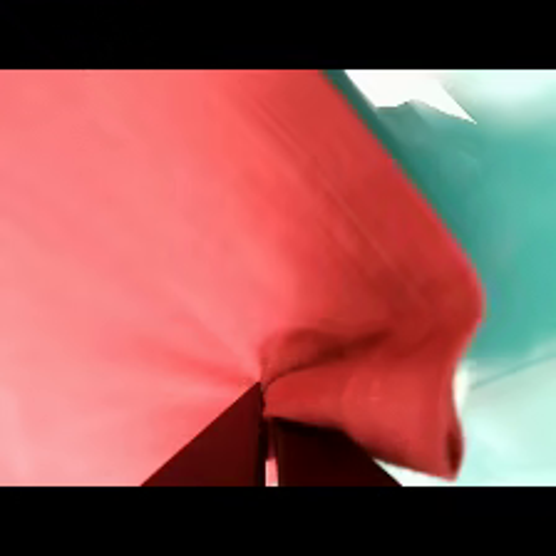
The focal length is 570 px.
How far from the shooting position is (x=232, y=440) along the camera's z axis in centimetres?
12.4

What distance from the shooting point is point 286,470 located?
11.3 cm

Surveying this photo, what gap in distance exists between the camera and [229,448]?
0.120m
